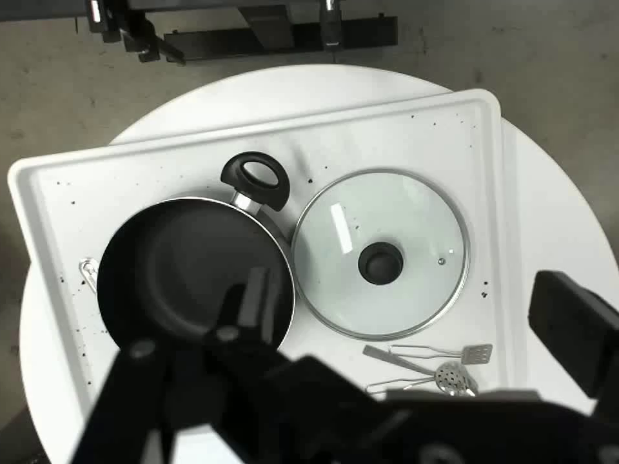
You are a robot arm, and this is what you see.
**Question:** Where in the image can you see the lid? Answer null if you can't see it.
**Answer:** column 381, row 262

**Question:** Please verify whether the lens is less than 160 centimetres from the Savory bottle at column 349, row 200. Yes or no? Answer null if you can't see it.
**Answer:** null

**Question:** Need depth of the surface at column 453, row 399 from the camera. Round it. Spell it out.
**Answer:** Ten centimetres

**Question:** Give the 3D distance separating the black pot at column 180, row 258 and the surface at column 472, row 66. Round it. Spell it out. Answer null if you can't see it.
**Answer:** One hundred centimetres

